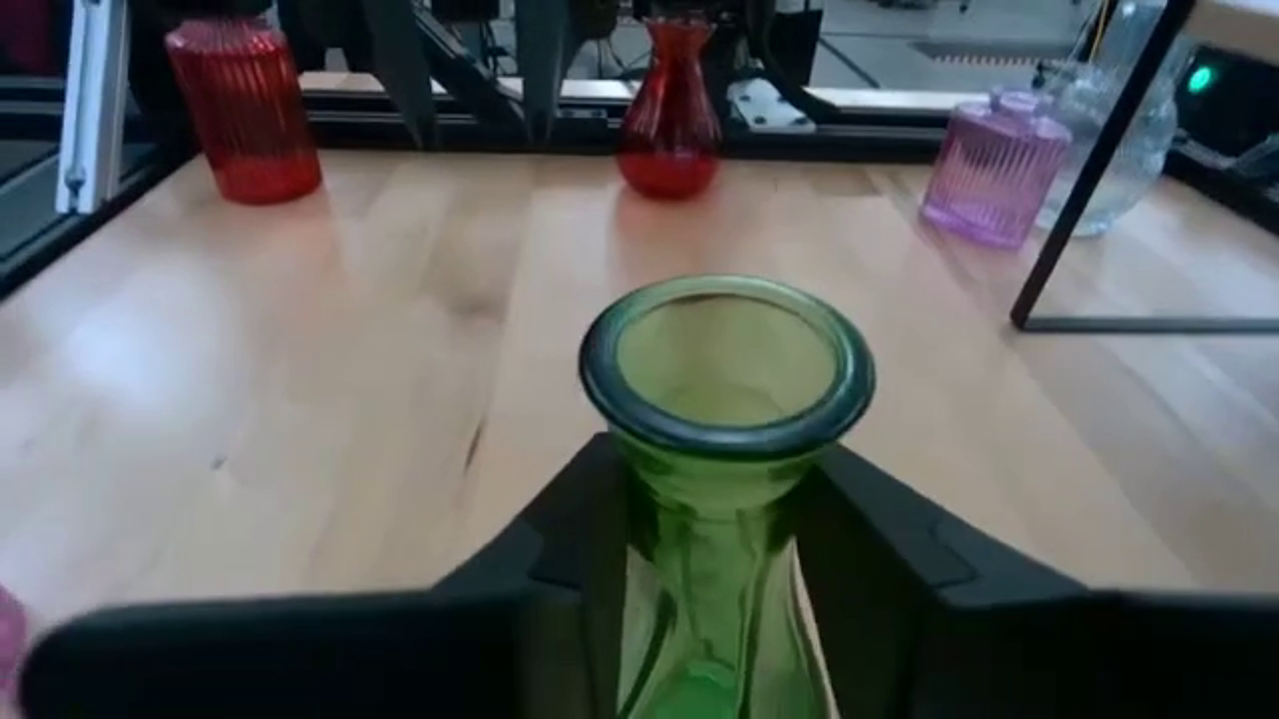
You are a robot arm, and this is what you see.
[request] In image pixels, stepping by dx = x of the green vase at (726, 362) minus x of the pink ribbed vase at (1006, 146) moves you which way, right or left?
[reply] left
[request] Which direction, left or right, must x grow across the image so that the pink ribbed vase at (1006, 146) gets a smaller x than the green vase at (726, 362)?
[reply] left
